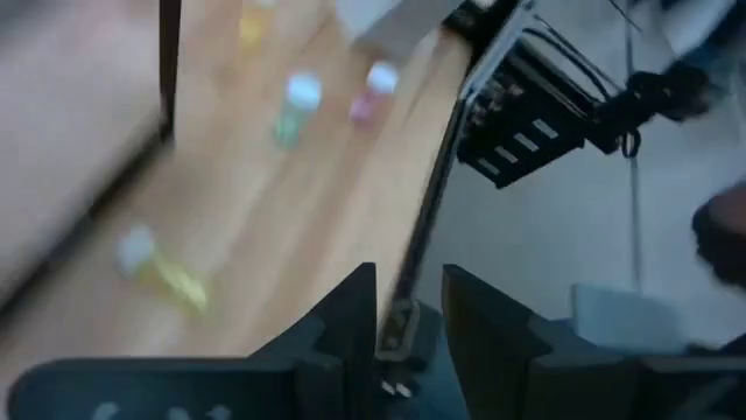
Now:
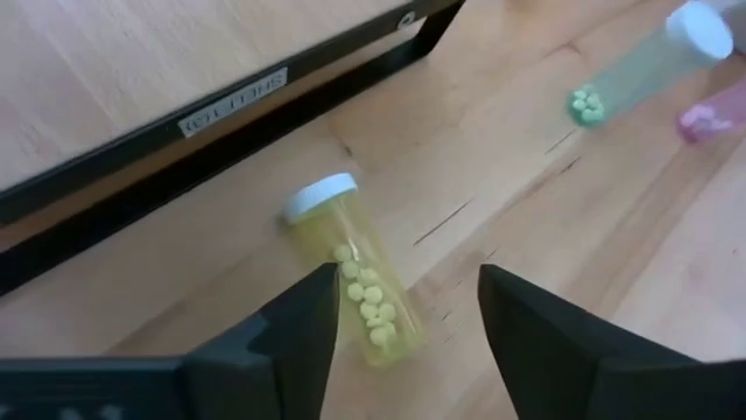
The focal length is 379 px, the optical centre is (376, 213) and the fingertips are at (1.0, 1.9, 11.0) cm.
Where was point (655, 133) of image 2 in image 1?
[336, 127]
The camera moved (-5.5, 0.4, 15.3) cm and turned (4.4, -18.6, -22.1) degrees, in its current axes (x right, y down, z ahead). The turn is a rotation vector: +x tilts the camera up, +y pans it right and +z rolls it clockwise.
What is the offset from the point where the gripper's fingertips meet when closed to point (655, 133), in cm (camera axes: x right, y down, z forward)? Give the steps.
In image 1: (336, 127)
Lens distortion: small
With the camera's turn undone = (336, 127) rotated by (-4.4, 18.6, 22.1) degrees = (488, 170)
Parallax in x = 488 - 655 = -167 px
Pixels from centre = 488 - 376 = 112 px
Depth = (focal length * move right - pixels from centre * move ahead) / parallax = (379 * (-5.5) - 112 * 15.3) / (-167) = (-2084.5 - 1713.6) / (-167) = -3798.1 / (-167) = 22.7 cm
Right of the camera: about 17.0 cm
Down from the camera: about -4.9 cm
Offset = (right, down, depth) - fingertips = (17.0, -4.9, 22.7) - (1.0, 1.9, 11.0) = (16.0, -6.8, 11.7) cm
Would closing now pinch that exact spot? no
